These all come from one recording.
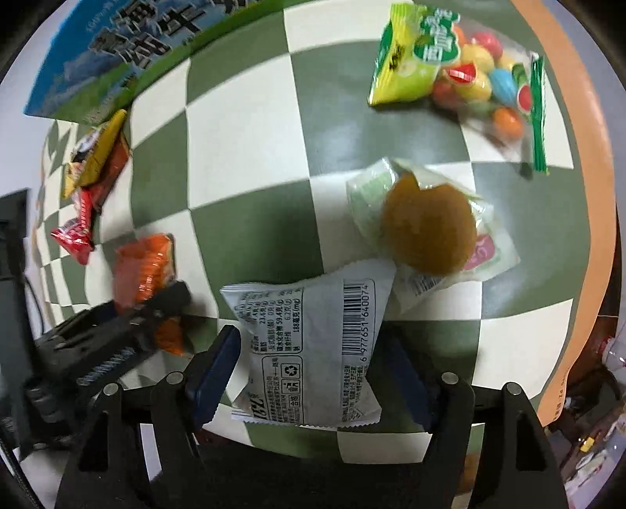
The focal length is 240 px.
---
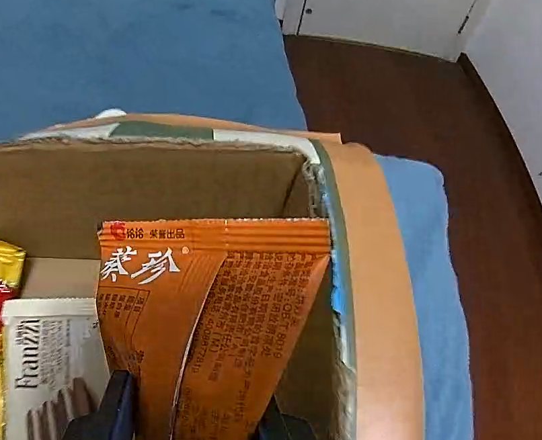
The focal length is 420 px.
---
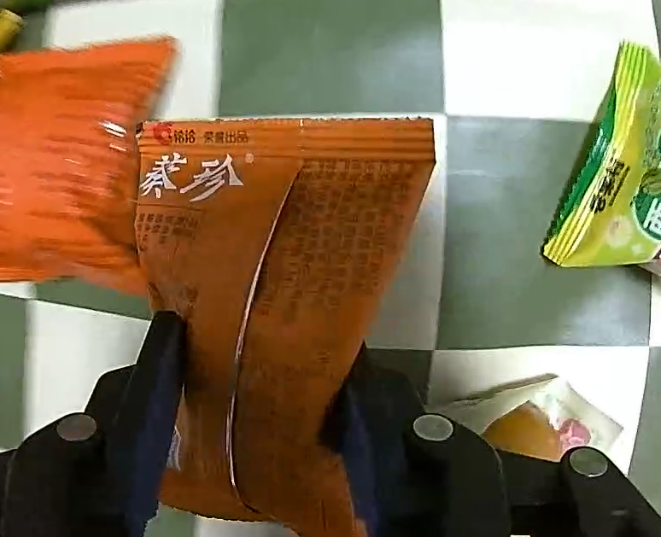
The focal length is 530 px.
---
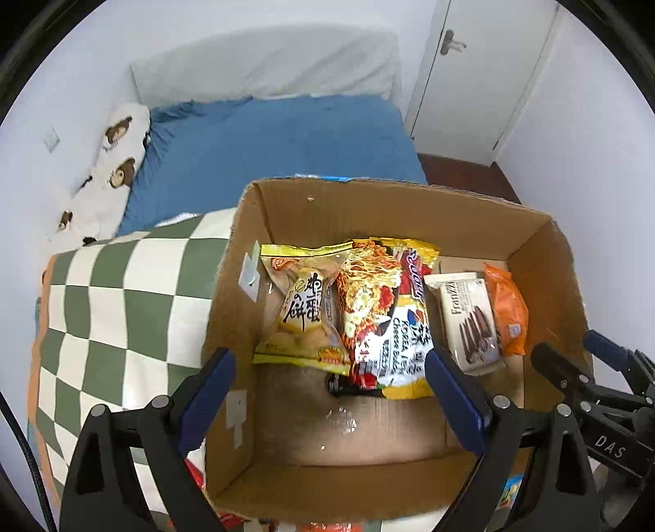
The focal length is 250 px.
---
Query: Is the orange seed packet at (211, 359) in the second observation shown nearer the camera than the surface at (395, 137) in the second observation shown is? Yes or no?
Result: yes
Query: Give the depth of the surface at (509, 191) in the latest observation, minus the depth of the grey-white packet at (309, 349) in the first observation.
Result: 56.9 in
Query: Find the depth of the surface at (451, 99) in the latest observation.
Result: 46.5 in
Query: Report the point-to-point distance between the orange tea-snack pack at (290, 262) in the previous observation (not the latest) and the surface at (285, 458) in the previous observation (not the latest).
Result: 1.7 in
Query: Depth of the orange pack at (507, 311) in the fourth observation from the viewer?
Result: 8.7 in
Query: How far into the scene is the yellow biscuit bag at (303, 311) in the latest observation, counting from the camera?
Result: 7.7 in
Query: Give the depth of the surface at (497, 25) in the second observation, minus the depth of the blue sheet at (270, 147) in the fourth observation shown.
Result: 24.2 in
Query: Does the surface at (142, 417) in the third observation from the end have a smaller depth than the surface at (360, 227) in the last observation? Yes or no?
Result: yes
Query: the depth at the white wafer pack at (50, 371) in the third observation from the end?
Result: 6.5 in
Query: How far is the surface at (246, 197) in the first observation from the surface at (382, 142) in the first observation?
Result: 2.9 in
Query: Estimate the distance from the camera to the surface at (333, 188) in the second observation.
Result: 10.7 in
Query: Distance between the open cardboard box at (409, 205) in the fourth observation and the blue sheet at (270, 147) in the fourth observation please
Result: 33.5 in
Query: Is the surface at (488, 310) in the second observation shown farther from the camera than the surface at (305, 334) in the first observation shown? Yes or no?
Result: yes
